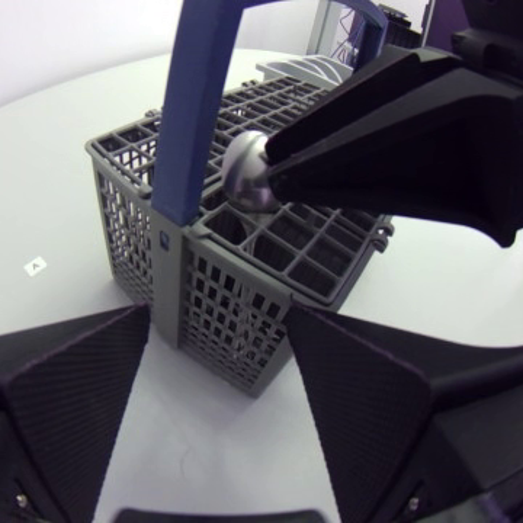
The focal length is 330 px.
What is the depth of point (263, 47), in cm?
103.5
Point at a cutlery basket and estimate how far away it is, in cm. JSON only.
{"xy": [131, 218], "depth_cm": 15.8}
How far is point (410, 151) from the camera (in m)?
0.079
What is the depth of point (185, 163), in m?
0.110
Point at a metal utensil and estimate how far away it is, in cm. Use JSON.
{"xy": [244, 172], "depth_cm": 12.5}
